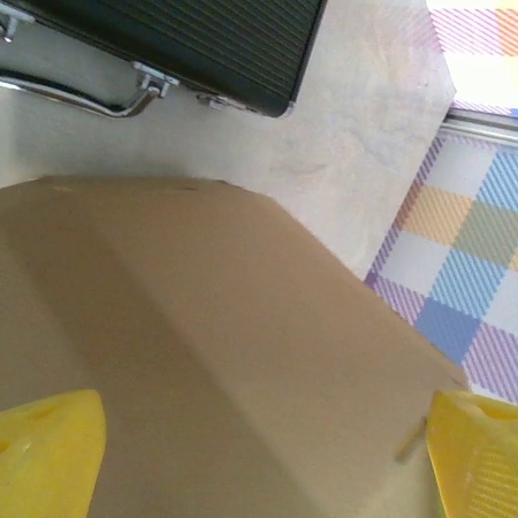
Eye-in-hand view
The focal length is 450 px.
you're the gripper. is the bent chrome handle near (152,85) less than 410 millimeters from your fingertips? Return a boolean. True
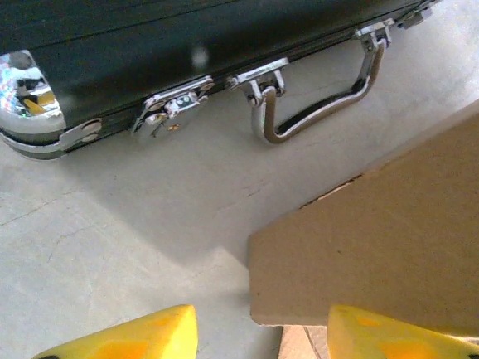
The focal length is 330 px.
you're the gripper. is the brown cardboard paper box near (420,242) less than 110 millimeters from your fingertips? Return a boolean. True
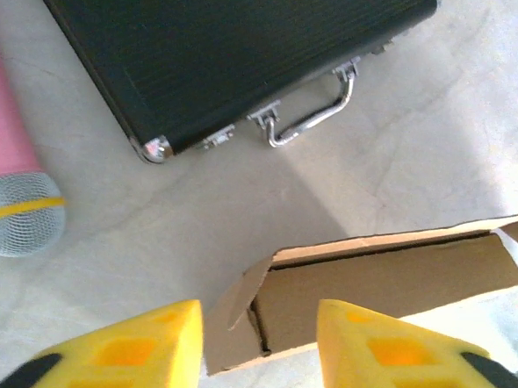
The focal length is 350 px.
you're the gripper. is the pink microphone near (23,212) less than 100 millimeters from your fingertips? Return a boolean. False
